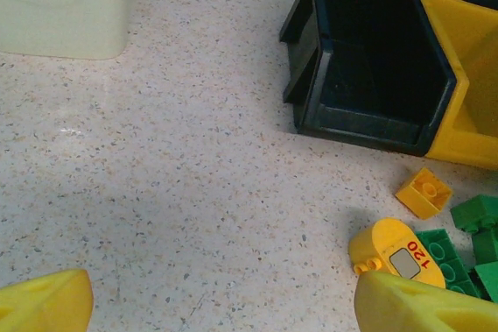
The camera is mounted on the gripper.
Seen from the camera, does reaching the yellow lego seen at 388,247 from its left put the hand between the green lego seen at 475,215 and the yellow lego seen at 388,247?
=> no
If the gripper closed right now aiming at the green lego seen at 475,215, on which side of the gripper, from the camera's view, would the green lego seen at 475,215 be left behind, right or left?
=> right
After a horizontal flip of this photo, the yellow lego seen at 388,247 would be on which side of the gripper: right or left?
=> left
